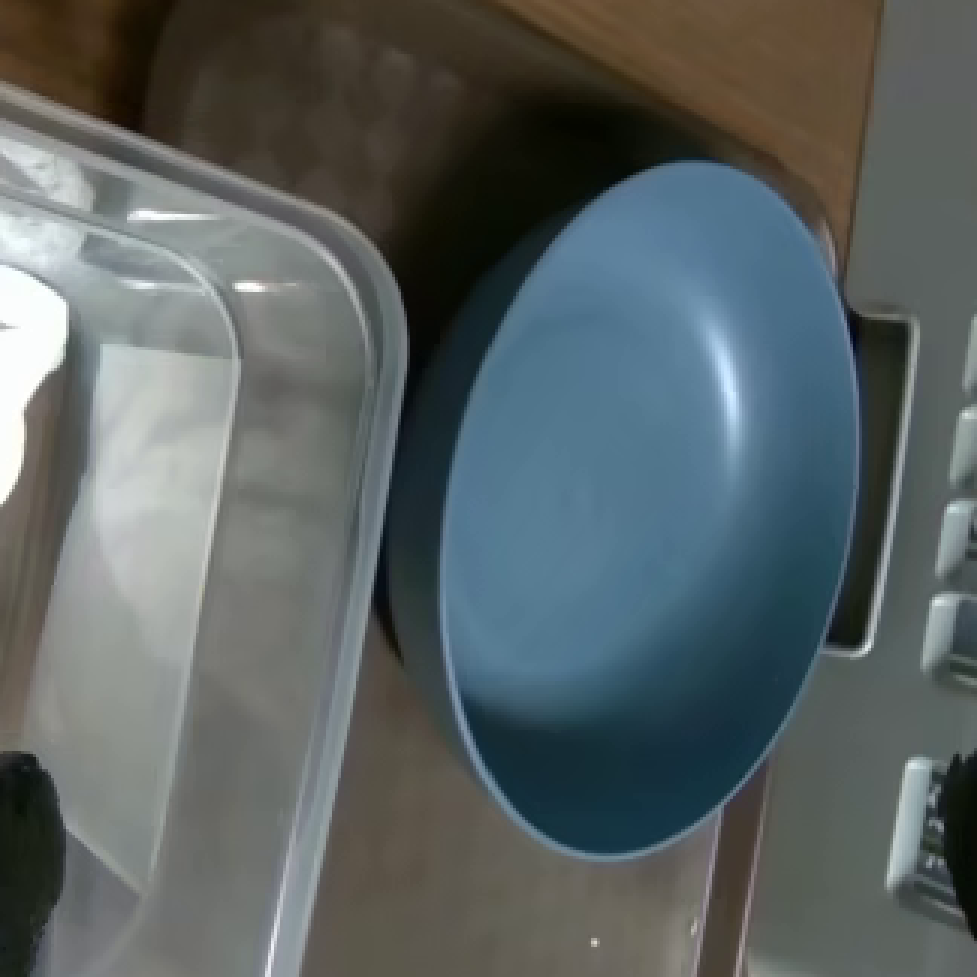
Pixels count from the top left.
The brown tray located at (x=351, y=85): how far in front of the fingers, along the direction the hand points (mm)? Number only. 188
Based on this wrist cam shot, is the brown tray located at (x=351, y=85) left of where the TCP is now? Yep
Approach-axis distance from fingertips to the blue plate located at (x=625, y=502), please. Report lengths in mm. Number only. 226
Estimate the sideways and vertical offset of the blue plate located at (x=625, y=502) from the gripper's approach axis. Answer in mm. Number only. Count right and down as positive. [45, 91]
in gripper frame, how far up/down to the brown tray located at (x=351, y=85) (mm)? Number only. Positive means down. -47
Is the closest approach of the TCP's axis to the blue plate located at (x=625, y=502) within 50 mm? Nope
